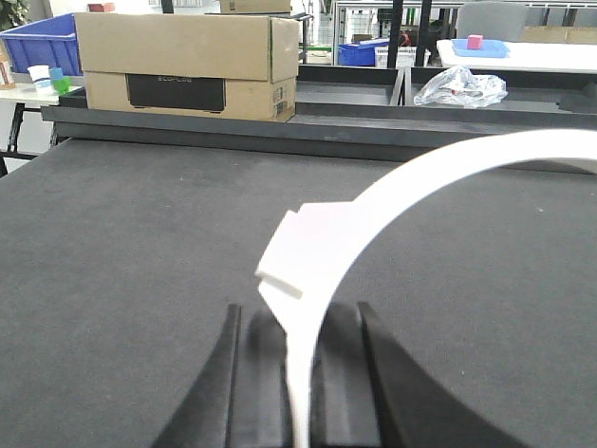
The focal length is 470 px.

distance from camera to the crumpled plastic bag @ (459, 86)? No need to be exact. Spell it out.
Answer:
one hundred sixty centimetres
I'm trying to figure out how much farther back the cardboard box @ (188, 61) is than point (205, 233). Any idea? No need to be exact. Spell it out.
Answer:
twenty-nine centimetres
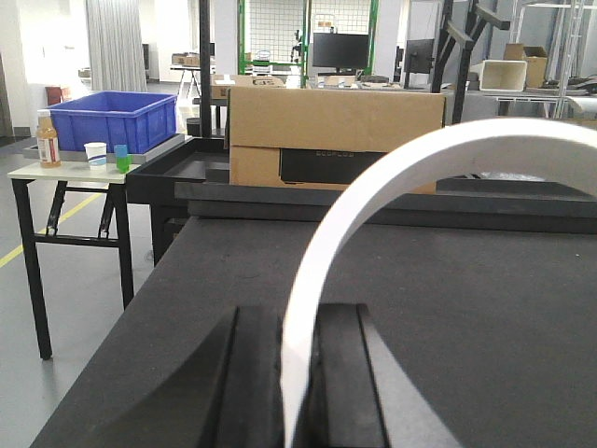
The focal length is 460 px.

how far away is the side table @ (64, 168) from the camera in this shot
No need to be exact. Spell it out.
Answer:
one hundred sixty-six centimetres
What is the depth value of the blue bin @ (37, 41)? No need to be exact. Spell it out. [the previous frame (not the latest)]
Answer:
one hundred eighty-five centimetres
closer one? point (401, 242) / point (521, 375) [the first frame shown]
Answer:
point (521, 375)
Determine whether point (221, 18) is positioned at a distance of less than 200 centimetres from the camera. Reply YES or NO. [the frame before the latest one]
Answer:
YES
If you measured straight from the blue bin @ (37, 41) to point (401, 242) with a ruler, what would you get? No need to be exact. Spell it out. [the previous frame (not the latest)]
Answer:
one hundred seventy-eight centimetres
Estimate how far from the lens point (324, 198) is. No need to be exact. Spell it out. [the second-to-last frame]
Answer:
ninety-one centimetres
